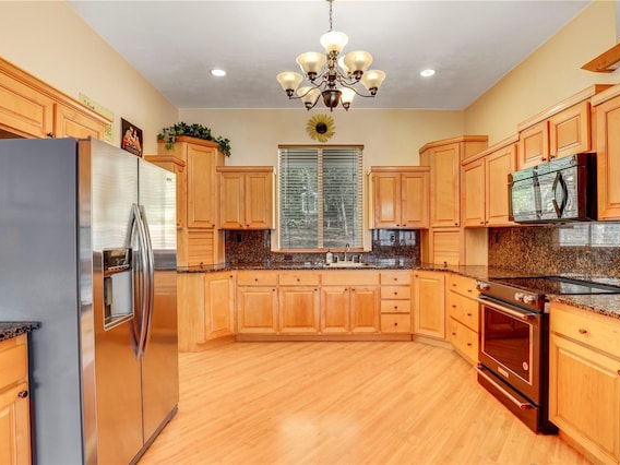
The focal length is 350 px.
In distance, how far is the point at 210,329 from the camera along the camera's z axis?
3.91 m

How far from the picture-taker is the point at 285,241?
4810 millimetres

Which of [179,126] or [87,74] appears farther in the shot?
[179,126]

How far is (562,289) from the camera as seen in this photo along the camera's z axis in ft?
7.81

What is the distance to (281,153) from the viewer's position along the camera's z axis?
4833mm

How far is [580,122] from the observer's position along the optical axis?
2301 mm

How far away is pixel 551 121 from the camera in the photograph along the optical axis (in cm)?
257

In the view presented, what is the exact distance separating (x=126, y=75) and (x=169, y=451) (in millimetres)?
3280

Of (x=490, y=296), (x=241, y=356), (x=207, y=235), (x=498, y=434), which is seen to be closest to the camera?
(x=498, y=434)

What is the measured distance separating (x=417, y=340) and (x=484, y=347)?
128cm

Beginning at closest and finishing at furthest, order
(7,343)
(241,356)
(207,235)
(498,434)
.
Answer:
(7,343)
(498,434)
(241,356)
(207,235)

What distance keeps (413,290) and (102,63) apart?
388 centimetres

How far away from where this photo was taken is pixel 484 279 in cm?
294

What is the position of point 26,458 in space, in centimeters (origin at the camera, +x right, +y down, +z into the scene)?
(-125, 100, 155)

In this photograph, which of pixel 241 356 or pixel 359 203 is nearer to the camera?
pixel 241 356

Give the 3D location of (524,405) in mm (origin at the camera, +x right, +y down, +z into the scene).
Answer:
(1426, 1150, 2322)

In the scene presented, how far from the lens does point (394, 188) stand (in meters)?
4.44

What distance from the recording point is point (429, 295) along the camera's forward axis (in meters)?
4.02

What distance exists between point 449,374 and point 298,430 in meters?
1.61

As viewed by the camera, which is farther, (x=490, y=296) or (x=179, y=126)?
(x=179, y=126)

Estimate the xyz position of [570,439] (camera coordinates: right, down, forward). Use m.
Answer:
(1.57, 1.25, 2.10)

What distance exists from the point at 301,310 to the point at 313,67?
2.75 metres

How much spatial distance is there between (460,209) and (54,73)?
400 centimetres
